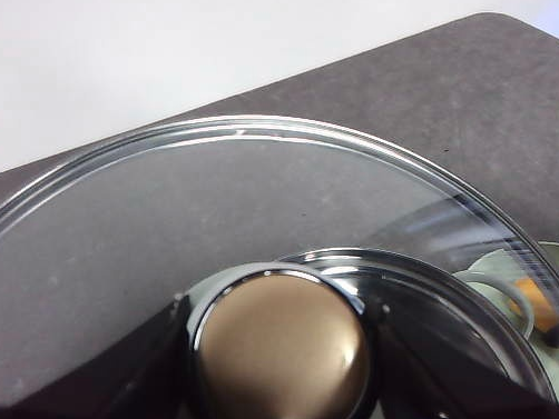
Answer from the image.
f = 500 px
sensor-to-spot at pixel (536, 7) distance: 102 centimetres
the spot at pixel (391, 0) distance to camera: 85 centimetres
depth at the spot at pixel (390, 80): 82 centimetres
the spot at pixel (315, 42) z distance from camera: 83 centimetres
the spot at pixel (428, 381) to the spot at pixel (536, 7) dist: 114 centimetres
